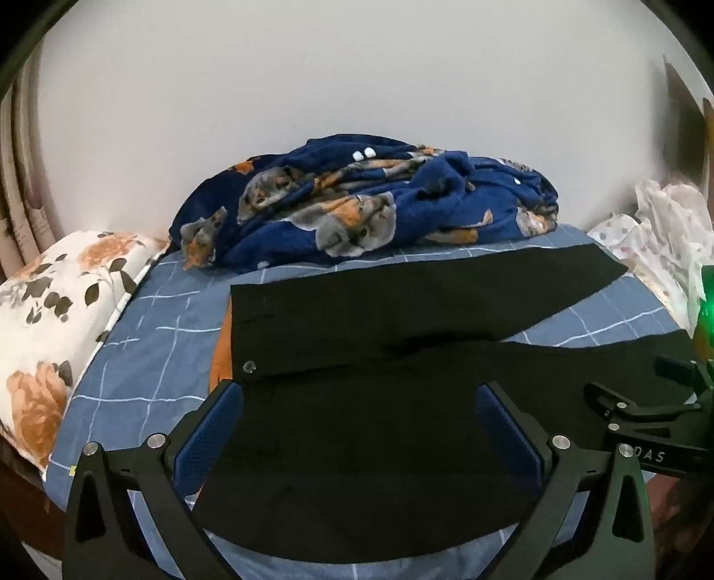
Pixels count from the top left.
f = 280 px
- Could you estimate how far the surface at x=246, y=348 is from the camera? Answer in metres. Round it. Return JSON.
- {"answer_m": 0.30}
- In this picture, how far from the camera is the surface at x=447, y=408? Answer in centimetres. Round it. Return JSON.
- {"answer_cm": 23}
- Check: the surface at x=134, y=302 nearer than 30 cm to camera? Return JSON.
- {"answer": false}
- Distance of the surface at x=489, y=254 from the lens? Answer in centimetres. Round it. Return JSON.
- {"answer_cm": 46}
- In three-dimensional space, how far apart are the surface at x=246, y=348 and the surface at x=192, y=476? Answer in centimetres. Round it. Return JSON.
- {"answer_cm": 25}
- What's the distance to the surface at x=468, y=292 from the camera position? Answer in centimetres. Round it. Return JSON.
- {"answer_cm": 38}
